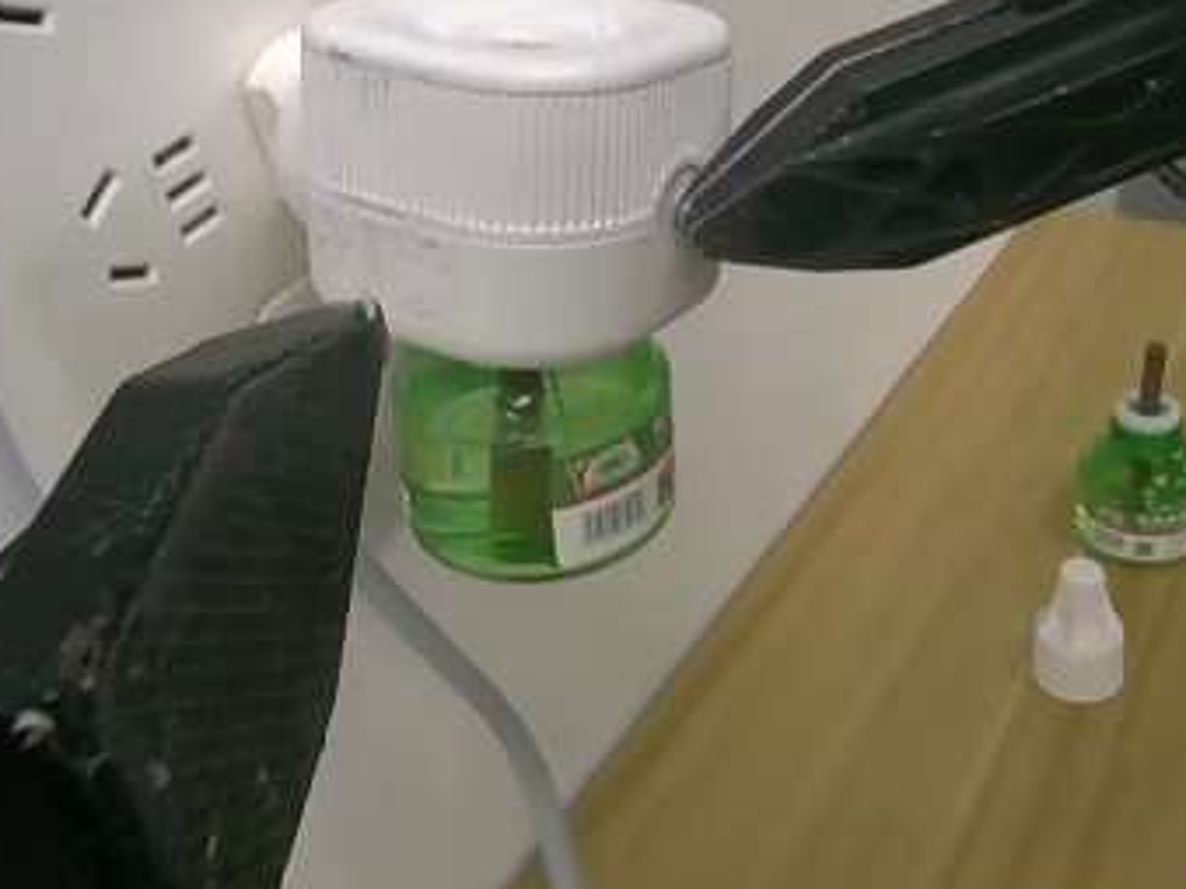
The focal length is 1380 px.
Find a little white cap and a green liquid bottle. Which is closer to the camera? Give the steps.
Little white cap: at (1082, 635), depth ≈ 40.1 cm
Green liquid bottle: at (523, 449), depth ≈ 17.6 cm
Depths: 17.6 < 40.1
Answer: green liquid bottle
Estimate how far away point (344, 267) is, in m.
0.181
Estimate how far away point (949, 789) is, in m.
0.379
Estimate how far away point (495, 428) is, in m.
0.176
